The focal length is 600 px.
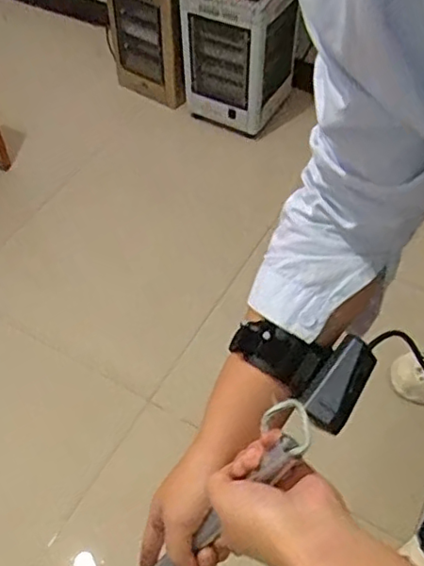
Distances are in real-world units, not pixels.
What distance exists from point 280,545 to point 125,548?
2.927 feet

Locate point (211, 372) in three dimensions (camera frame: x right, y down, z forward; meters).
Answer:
(-0.001, 0.194, 1.295)

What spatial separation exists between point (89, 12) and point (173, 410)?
1.57 m

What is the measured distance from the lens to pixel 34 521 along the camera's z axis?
44.59 inches

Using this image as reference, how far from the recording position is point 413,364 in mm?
1214

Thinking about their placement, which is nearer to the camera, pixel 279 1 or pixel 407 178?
pixel 407 178

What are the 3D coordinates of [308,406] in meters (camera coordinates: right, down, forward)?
(0.069, 0.088, 0.425)

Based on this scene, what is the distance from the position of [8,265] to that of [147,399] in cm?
57.5

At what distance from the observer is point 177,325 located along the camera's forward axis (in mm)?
1777

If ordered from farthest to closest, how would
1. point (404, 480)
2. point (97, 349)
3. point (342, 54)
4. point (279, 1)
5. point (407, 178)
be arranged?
point (97, 349) → point (279, 1) → point (404, 480) → point (407, 178) → point (342, 54)

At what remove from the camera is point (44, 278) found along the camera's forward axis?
1.61 meters

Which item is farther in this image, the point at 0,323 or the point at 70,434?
the point at 0,323

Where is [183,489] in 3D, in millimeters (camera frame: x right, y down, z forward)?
(-21, 150, 429)

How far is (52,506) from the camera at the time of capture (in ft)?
3.77

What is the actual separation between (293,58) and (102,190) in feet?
2.08

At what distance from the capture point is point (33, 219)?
1.57m

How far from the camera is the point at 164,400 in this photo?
49.34 inches

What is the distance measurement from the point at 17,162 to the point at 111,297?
1.507 feet

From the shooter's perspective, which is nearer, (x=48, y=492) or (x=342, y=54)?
(x=342, y=54)

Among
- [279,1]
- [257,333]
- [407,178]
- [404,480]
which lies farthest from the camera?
[279,1]

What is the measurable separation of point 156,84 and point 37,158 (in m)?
0.40

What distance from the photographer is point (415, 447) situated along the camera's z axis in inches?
46.37

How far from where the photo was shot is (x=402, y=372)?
3.993 ft
